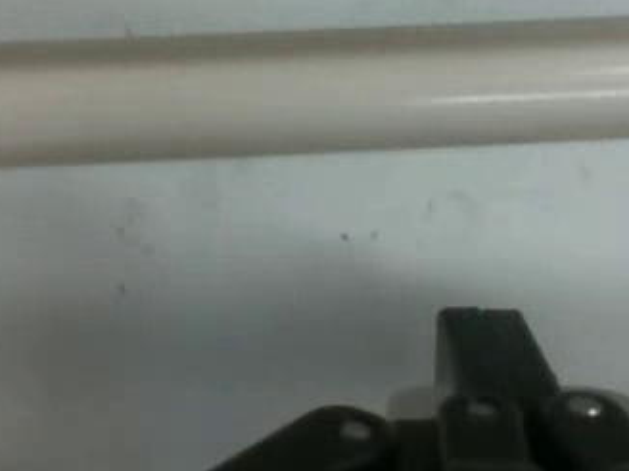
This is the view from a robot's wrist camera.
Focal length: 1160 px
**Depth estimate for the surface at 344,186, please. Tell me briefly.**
Depth: 29.5 cm.

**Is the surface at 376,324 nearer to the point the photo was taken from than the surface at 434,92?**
no

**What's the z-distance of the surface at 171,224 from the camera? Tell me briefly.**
28.9 cm.

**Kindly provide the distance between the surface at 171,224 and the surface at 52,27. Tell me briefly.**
About 6.7 cm apart.

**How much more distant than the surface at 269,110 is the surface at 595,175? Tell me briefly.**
12.2 cm, approximately.

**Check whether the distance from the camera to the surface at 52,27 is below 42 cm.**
yes

